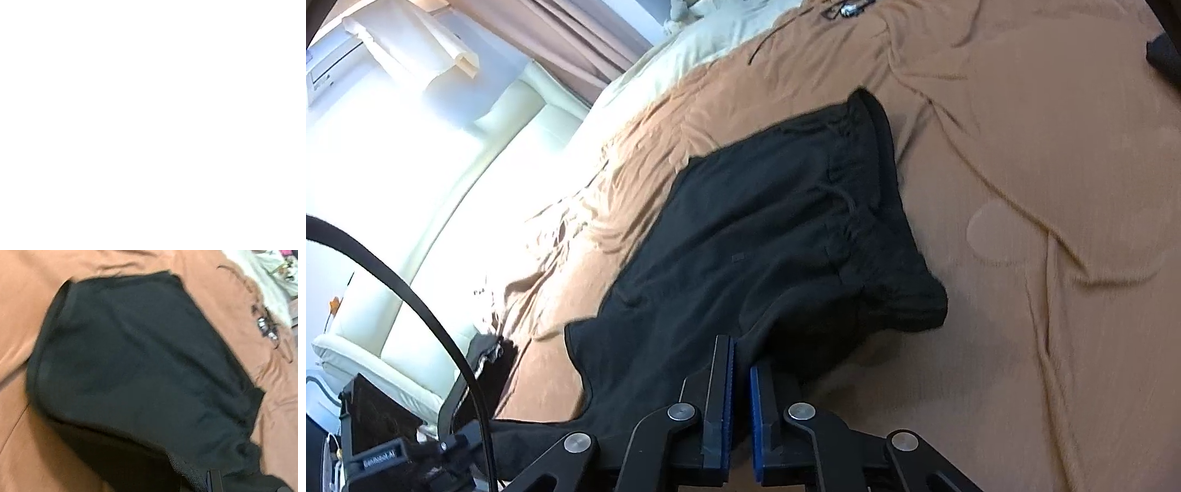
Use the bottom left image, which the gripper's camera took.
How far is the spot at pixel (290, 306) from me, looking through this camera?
148.7 cm
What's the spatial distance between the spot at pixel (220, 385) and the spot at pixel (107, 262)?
26.6 cm
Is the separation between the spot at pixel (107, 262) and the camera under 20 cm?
no
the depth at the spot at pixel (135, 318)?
31.7 cm
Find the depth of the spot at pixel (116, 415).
22.5 cm
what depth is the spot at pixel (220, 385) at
36.5 cm
